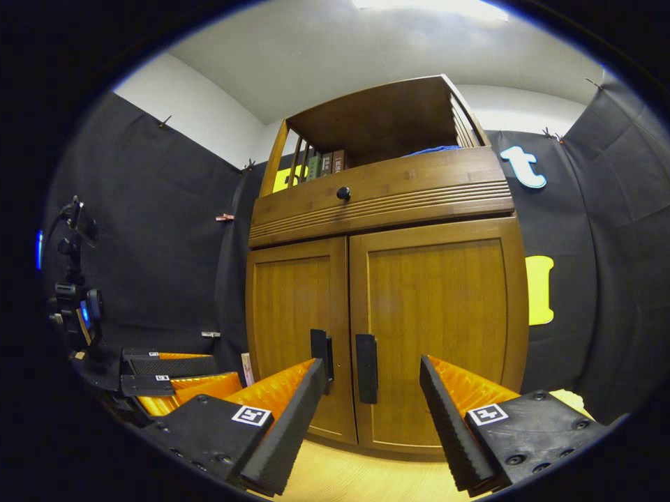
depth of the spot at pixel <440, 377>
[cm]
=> Somewhere near 9.7 centimeters.
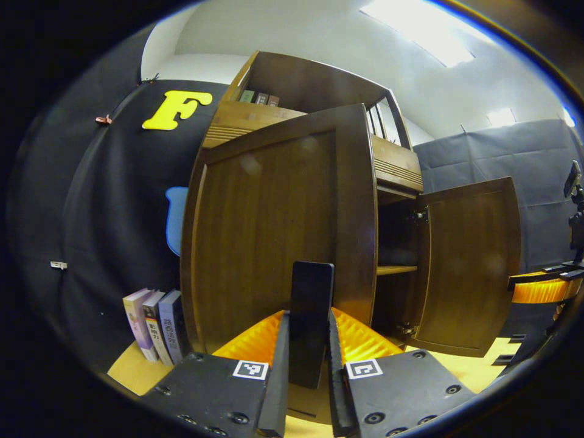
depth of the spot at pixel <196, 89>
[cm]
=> Somewhere near 73.6 centimeters.
